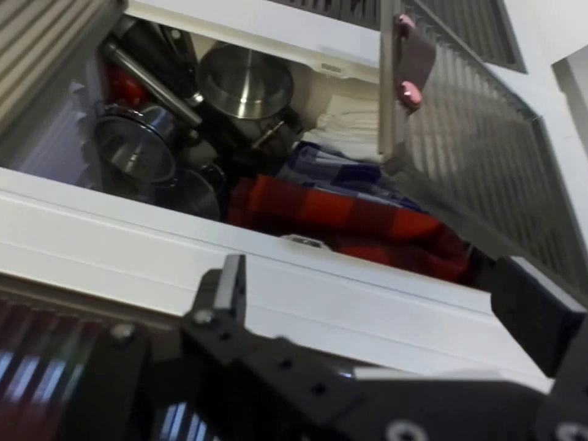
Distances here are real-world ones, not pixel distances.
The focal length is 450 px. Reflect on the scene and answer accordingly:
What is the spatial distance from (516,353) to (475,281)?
0.479ft

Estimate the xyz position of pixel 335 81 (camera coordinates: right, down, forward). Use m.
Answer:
(0.040, -0.137, 0.442)

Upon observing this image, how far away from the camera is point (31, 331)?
21.0 cm

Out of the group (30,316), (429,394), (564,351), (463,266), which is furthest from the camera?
(463,266)

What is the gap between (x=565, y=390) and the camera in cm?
8.5

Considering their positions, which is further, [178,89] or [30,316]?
[178,89]

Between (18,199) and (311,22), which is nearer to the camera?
(18,199)

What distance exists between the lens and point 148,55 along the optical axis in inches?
16.85

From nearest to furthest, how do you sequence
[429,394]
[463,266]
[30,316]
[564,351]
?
1. [429,394]
2. [564,351]
3. [30,316]
4. [463,266]

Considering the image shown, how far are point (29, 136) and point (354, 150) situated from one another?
0.27m

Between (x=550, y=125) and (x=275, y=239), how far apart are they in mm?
294

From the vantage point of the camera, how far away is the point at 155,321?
0.21 m

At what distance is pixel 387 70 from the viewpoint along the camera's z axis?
9.96 inches

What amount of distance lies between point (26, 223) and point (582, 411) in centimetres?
23.8

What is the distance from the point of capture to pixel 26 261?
21.5 cm

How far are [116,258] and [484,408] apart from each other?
186 millimetres

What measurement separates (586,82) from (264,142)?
655 mm

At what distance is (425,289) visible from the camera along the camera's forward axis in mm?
255

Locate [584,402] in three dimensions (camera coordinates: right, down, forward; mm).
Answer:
(52, 32, 81)

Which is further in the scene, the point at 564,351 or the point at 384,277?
the point at 384,277

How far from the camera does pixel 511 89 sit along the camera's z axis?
1.348 feet

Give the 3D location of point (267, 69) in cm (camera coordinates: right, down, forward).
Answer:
(-2.6, -14.8, 43.9)

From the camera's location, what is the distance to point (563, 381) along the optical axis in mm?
88
